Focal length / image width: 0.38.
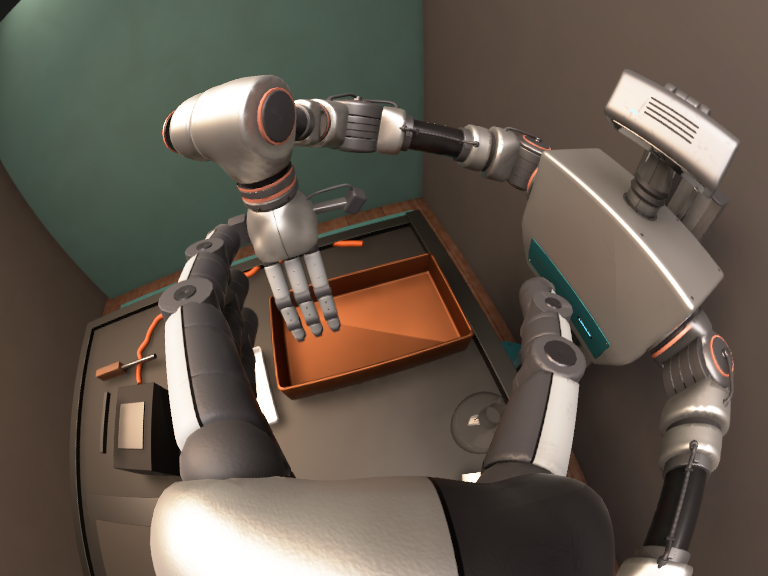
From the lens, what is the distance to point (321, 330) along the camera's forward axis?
357 millimetres

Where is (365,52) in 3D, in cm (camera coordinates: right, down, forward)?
(-10.2, -129.6, 126.3)

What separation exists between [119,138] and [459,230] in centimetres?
218.7

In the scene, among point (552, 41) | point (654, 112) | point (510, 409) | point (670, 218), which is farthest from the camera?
point (552, 41)

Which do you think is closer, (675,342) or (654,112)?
(654,112)

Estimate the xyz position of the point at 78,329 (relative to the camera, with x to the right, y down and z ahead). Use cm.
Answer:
(-238.8, 32.4, 140.3)

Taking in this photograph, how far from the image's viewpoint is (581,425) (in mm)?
1007

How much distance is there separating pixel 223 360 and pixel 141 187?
209.1cm

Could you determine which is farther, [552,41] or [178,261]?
[178,261]

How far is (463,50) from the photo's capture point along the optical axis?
1013mm

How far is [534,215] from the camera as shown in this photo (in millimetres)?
506

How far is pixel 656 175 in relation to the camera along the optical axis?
26.3 cm

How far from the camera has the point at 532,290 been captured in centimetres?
12.6

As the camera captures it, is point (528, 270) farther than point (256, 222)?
Yes

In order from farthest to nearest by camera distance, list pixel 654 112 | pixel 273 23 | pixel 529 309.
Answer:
1. pixel 273 23
2. pixel 654 112
3. pixel 529 309

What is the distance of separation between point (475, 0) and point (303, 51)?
2.942 feet

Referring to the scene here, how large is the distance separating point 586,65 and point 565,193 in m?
0.562

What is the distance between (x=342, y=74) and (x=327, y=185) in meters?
0.763

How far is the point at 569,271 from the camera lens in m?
0.453

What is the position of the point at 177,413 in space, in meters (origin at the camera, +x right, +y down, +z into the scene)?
(-0.037, 0.023, 0.041)

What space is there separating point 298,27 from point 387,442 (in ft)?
5.826

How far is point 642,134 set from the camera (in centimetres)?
22.5

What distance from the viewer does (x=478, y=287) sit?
169.6cm
